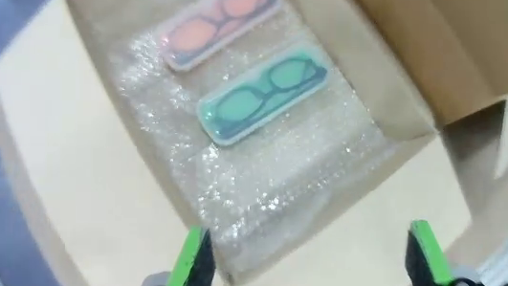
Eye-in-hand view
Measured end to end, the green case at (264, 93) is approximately 16 centimeters.
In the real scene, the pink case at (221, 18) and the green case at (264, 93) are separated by 12 centimeters, point to point.
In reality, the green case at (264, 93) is 6 centimeters wide.
